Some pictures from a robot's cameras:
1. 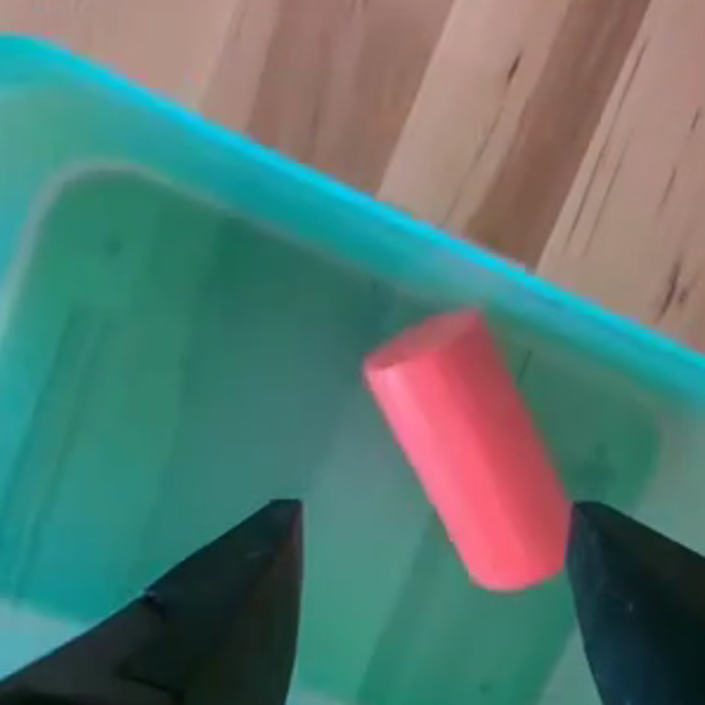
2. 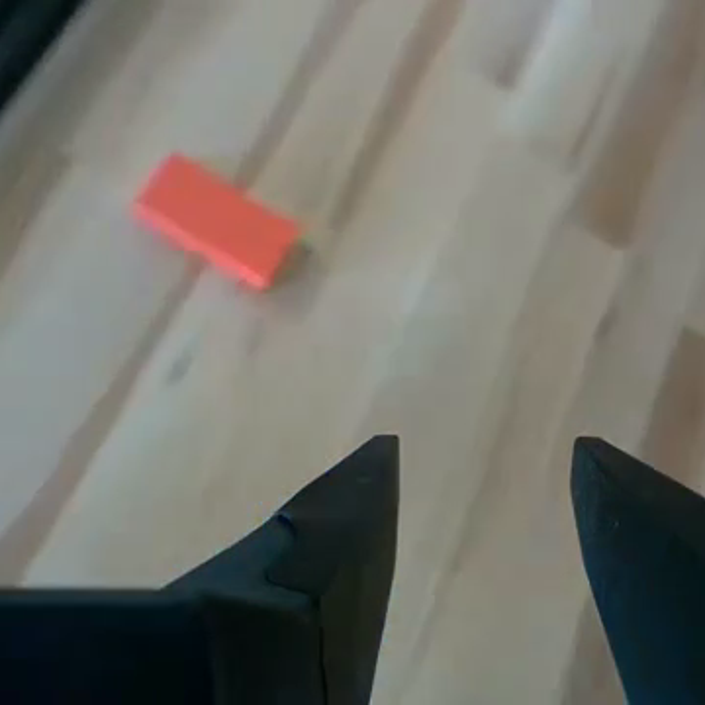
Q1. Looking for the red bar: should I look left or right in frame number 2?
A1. Left

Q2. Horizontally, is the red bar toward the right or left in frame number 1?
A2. Right

